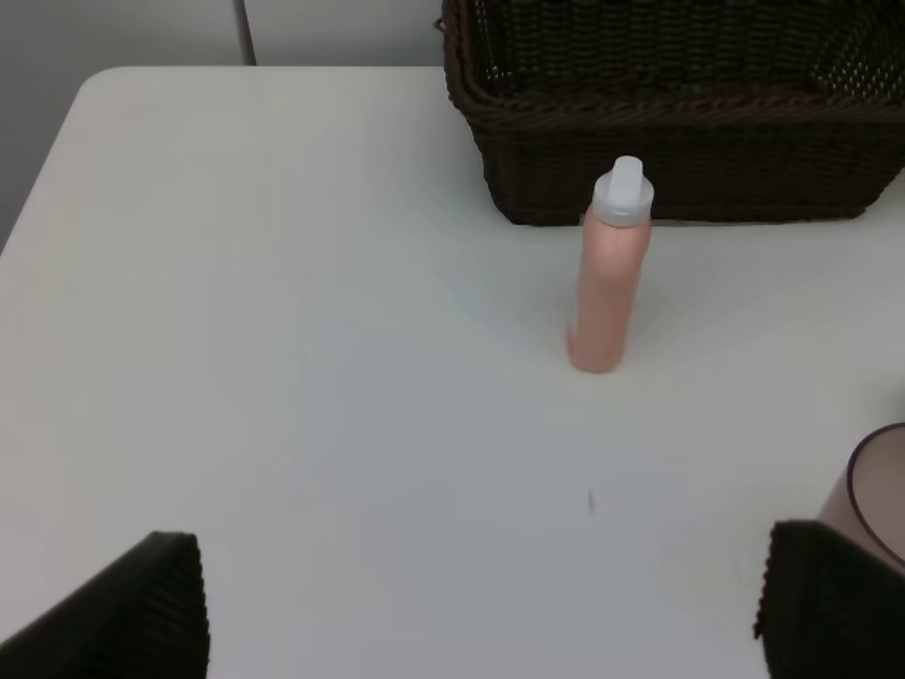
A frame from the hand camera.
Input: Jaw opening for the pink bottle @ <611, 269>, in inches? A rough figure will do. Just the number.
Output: 1
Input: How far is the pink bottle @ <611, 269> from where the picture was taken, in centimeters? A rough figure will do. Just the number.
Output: 41
